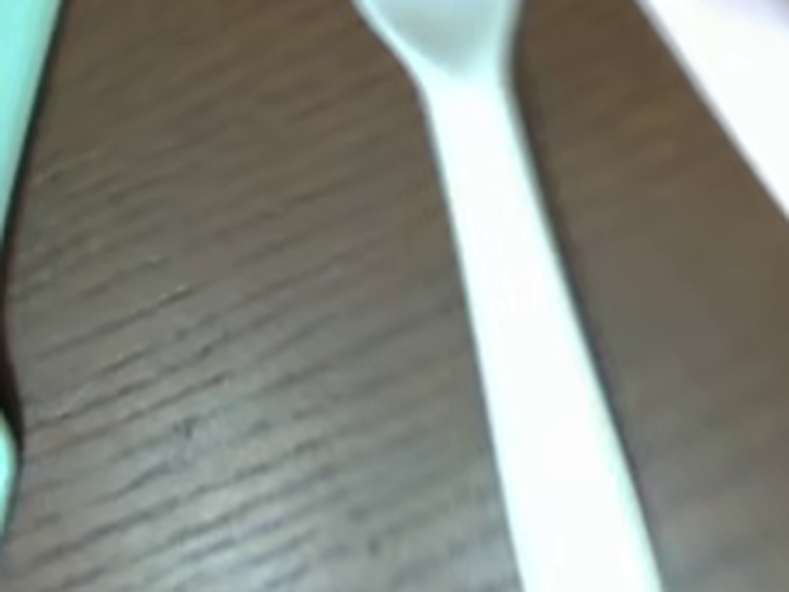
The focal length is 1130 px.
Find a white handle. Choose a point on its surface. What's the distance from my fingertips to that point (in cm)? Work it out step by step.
Where the fingertips would meet: pixel (437, 563), depth ≈ 9.5 cm
White handle: pixel (583, 555), depth ≈ 18.6 cm
Forward = object depth - fingertip depth = 18.6 - 9.5 = 9.1 cm
Right of the fingertips ≈ 2.4 cm
Down from the fingertips ≈ 3.2 cm
Straight-line distance = √(forward² + right² + down²) = √(9.1² + 2.4² + 3.2²) = 9.9 cm
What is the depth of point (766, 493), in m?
0.186
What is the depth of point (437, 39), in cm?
16.9
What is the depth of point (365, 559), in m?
0.188
